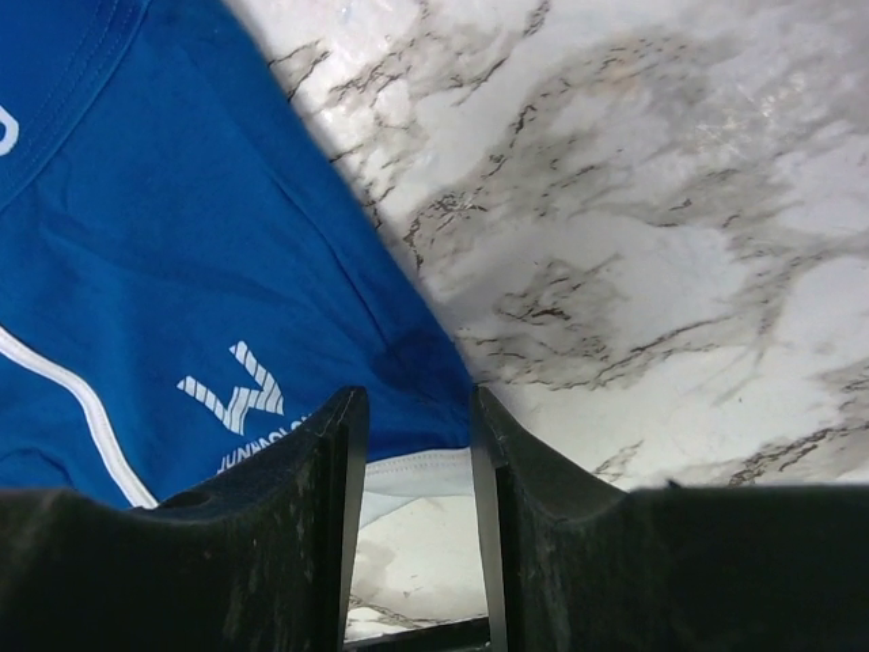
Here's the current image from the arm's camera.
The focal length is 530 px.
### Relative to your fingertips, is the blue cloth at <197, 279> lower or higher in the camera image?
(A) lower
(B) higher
(B)

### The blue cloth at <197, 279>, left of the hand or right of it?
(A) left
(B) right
(A)

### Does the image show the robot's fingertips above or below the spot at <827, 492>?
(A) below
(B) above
(B)

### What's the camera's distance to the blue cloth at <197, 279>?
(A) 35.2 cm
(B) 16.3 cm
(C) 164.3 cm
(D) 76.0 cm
(B)

